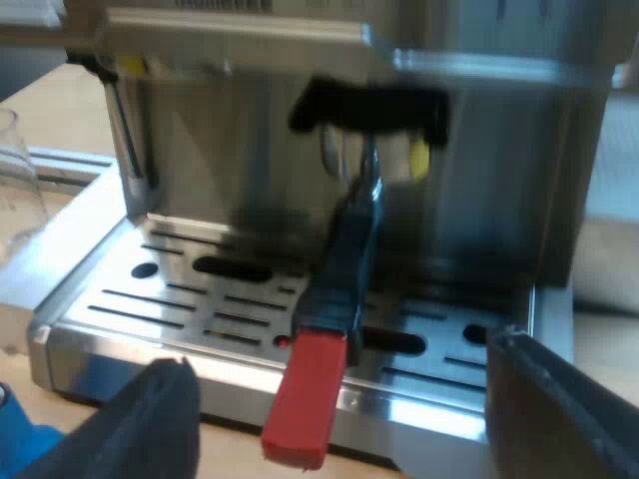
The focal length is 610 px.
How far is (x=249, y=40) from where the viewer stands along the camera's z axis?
23.1 cm

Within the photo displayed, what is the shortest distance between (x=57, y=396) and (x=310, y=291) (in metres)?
0.248

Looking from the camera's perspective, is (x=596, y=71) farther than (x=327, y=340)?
No

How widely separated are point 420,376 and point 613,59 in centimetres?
19.6

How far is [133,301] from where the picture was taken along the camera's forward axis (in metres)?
0.387

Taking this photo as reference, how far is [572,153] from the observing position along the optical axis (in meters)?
0.342

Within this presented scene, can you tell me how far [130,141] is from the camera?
417mm

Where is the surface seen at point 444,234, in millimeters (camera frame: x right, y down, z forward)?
(75, -11, 396)

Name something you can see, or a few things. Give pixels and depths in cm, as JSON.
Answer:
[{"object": "drip tray", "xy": [150, 289], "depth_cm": 39.6}, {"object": "espresso machine", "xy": [250, 60], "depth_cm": 23.6}, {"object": "holder", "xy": [349, 235], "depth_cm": 26.7}]

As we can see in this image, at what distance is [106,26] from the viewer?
24.4cm

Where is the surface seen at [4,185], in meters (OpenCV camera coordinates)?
(-0.247, -0.050, 0.469)

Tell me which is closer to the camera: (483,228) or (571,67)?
(571,67)

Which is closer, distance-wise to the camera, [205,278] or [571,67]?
[571,67]

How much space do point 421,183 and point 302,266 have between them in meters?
0.098

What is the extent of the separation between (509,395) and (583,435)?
26 mm

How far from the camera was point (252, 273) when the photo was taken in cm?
40.8

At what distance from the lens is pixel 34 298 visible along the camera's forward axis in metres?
0.400

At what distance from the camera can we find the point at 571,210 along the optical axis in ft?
1.189
